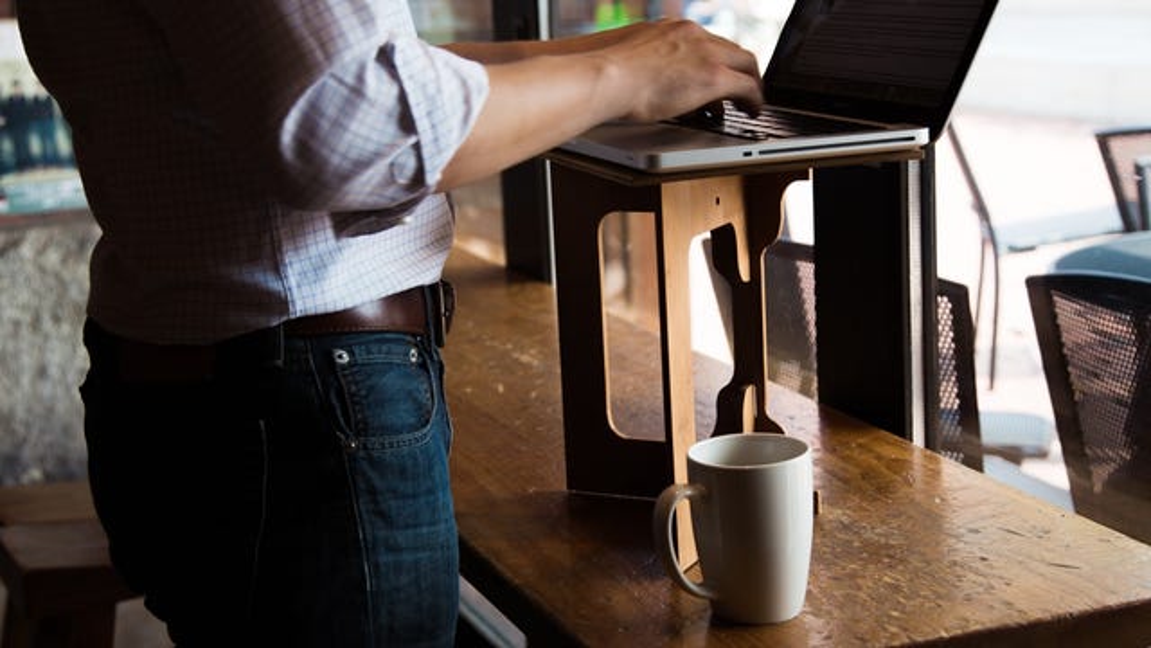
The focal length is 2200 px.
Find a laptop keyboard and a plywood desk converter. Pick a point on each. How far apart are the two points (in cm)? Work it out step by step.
Laptop keyboard: at (767, 125), depth ≈ 161.1 cm
Plywood desk converter: at (675, 233), depth ≈ 157.6 cm
Gap in the image plane ≈ 10.6 cm
Depth gap = 161.1 − 157.6 = 3.5 cm
Total distance = √(gap in the image plane² + depth gap²) = √(10.6² + 3.5²) = 11.2 cm
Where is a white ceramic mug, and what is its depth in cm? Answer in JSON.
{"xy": [745, 524], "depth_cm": 144.3}
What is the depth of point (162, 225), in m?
1.39
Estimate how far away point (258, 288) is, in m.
1.39
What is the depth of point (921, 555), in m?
1.58
